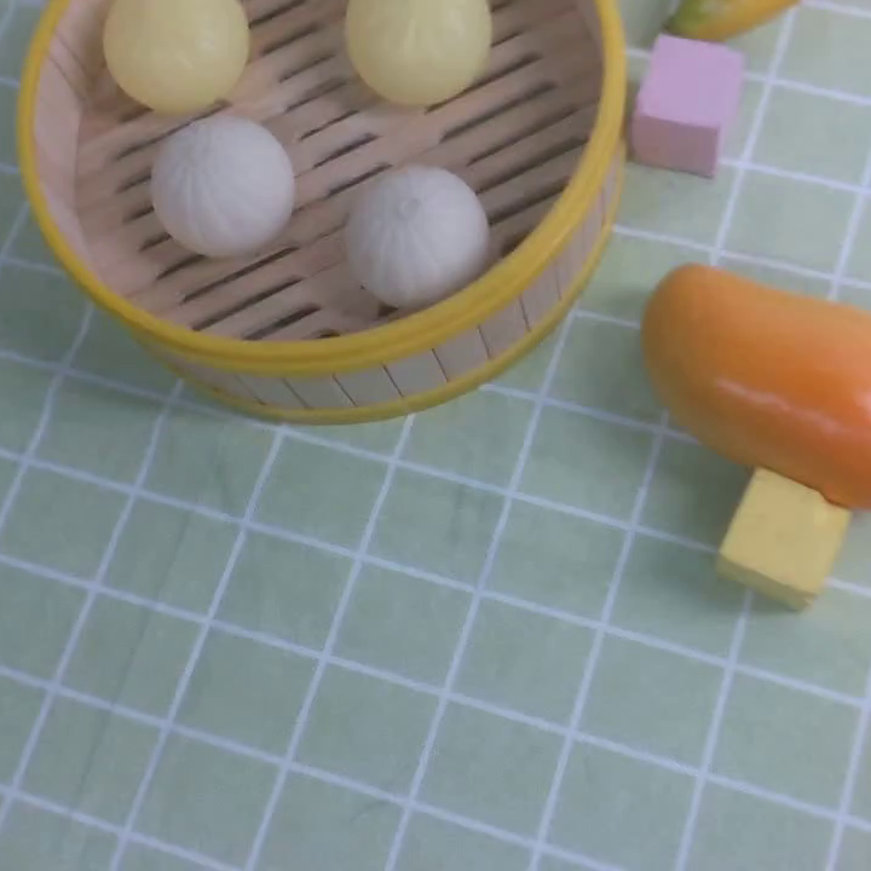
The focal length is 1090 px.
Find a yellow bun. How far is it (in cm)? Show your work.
Position in the image: (173, 40)
Edge pixels: (105, 57), (247, 57)
Apparent size = 247 - 105 = 142 px
Real size ~ 5.3 cm
Distance from the camera = focal length * real size / apparent size = 1090 * 5.3 / 142 = 40.7 cm
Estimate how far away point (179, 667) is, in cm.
41.3
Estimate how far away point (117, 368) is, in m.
0.45
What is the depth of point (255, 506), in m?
0.43
